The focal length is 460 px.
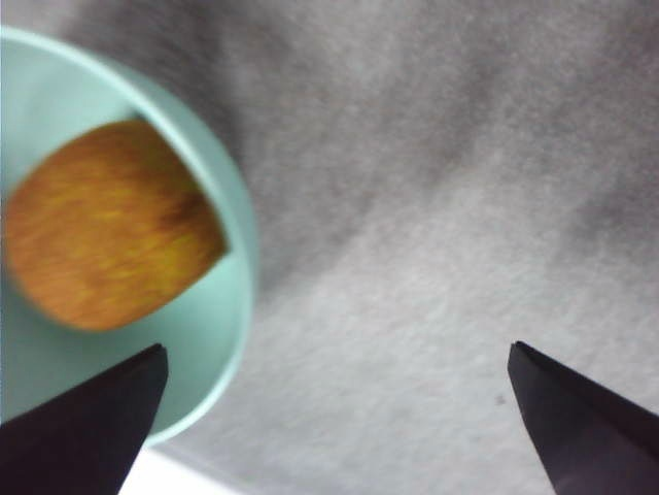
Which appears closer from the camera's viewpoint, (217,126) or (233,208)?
(233,208)

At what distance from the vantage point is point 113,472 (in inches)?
3.92

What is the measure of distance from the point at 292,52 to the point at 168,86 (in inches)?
1.72

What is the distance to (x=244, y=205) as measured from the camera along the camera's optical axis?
0.130 m

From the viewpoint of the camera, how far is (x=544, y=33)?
0.135 m

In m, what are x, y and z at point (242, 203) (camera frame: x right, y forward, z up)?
(-0.026, 0.127, 0.012)

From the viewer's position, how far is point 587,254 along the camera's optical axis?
15.5 centimetres

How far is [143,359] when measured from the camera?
0.112 metres

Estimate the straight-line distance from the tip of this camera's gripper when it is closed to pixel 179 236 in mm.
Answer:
56

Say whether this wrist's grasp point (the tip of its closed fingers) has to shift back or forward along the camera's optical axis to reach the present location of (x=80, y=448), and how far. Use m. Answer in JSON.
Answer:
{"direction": "back", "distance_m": 0.034}

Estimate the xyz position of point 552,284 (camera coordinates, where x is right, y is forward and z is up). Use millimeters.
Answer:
(74, 161, -13)

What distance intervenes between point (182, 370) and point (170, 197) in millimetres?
64

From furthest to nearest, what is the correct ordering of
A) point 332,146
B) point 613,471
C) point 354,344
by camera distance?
1. point 354,344
2. point 332,146
3. point 613,471

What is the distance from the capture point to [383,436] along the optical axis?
0.638 feet

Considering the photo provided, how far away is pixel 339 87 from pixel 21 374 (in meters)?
0.143

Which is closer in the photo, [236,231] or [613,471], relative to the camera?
[613,471]

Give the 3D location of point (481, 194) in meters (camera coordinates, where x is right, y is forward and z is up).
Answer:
(0.047, 0.153, 0.017)

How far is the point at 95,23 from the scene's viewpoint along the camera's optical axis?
0.151m

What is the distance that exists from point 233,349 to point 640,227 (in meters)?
0.132

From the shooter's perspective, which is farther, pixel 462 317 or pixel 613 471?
pixel 462 317

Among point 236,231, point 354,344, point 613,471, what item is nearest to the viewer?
point 613,471

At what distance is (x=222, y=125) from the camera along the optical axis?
0.157 meters

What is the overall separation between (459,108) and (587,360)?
0.102 metres

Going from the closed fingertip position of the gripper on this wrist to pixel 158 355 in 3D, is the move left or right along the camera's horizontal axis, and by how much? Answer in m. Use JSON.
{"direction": "left", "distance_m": 0.047}

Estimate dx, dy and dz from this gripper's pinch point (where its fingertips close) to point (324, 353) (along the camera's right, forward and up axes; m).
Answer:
(-0.006, 0.061, -0.013)

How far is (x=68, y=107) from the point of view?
0.495 feet

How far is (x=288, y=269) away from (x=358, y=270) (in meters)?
0.026
